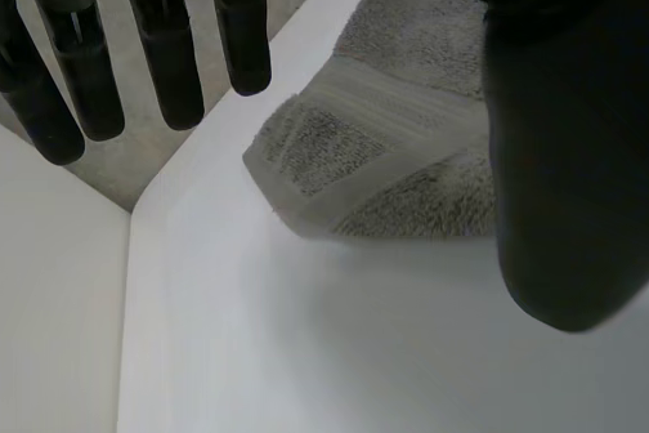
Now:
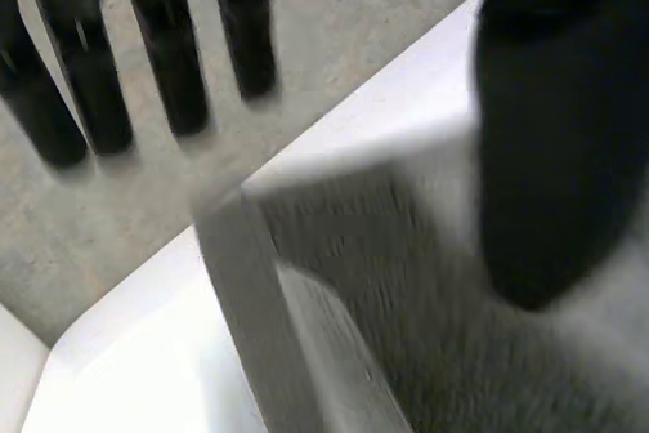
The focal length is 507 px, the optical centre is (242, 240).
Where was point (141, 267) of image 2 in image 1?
[192, 134]
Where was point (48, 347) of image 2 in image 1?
[129, 212]
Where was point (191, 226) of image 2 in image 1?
[229, 90]
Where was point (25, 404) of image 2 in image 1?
[124, 252]
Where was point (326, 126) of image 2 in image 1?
out of view
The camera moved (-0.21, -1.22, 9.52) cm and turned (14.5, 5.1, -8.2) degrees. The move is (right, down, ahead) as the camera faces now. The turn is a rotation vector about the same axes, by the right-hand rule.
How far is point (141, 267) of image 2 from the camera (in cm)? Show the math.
Match in image 1: (192, 134)
Lens distortion: small
With the camera's turn undone = (192, 134) rotated by (-14.5, -5.1, 8.2) degrees = (154, 254)
Disparity in x = 154 - 141 = 13 px
Pixels from centre = 154 - 242 = -88 px
Depth = (focal length * move right - pixels from centre * move ahead) / disparity = (507 * (-0.21) - (-88) * 9.52) / 13 = (-106.47 - (-837.76)) / 13 = 731.29 / 13 = 56.3 cm
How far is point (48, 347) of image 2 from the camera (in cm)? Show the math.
Match in image 1: (129, 212)
Lens distortion: small
With the camera's turn undone = (129, 212) rotated by (-14.5, -5.1, 8.2) degrees = (74, 322)
Disparity in x = 74 - 48 = 26 px
Pixels from centre = 74 - 242 = -168 px
Depth = (focal length * move right - pixels from centre * move ahead) / disparity = (507 * (-0.21) - (-168) * 9.52) / 26 = (-106.47 - (-1599.36)) / 26 = 1492.89 / 26 = 57.4 cm
